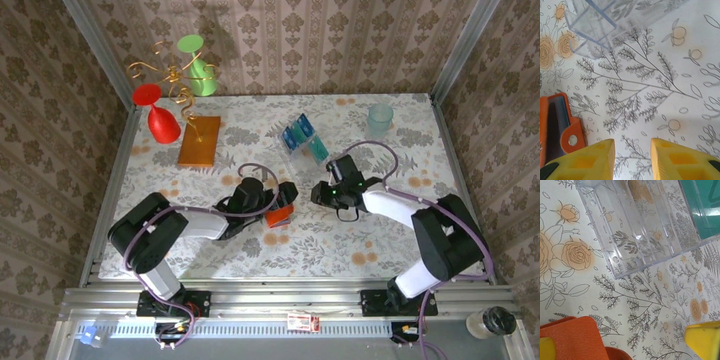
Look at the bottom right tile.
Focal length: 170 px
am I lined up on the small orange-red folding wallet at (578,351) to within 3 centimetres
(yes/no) no
